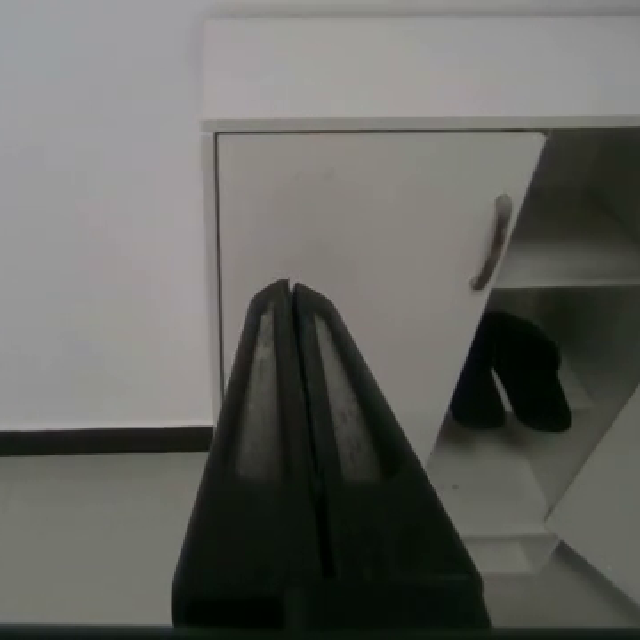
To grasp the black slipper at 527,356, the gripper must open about 7.6 centimeters.
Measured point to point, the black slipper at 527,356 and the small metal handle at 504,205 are 37.6 centimeters apart.
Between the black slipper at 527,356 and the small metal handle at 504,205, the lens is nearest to the small metal handle.
